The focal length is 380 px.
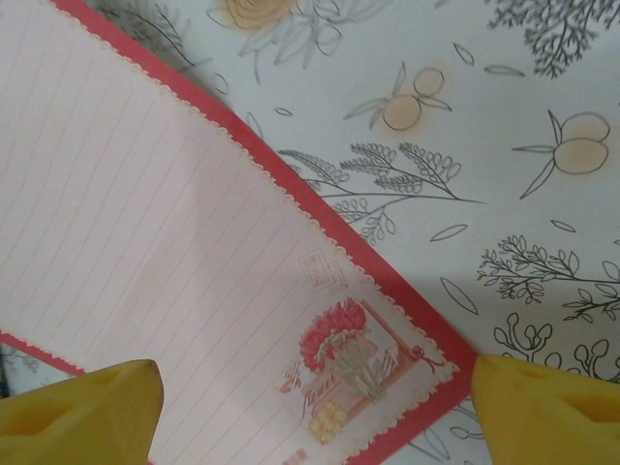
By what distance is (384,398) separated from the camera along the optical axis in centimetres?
12.3

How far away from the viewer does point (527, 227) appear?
0.327ft

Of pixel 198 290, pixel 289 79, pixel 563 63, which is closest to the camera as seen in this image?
pixel 563 63

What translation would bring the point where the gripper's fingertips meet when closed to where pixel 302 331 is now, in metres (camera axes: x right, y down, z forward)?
(-0.005, 0.000, 0.043)

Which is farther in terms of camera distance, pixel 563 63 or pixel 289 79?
pixel 289 79

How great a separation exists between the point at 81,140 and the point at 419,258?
162 mm

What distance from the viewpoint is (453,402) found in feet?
0.369

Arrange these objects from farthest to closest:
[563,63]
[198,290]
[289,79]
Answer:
[198,290] → [289,79] → [563,63]

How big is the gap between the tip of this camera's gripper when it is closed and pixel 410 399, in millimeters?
43

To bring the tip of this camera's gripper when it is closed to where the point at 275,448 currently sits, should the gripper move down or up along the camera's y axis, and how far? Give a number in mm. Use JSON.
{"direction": "down", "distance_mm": 49}

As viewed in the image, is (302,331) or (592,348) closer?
(592,348)

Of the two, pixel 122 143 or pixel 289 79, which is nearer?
pixel 289 79

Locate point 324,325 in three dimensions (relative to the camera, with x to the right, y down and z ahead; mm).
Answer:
(4, 32, 132)

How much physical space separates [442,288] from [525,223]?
0.029m

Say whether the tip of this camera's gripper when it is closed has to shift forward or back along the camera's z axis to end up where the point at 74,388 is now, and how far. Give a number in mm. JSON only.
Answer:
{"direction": "back", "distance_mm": 18}

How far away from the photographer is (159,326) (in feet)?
0.560

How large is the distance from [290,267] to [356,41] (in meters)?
0.079

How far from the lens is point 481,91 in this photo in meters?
0.102

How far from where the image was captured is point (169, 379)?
0.173 m

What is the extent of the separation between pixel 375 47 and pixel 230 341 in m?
0.120

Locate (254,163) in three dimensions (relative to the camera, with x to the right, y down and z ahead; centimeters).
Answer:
(-2.2, -2.5, 14.0)

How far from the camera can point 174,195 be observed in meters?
0.157

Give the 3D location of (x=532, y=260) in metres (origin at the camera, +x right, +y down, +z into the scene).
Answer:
(0.058, 0.007, 0.100)

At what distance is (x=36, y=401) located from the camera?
0.071 metres

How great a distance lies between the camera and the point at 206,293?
0.156m

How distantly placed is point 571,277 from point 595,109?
4.2 cm

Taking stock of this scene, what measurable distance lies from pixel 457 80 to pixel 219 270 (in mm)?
108
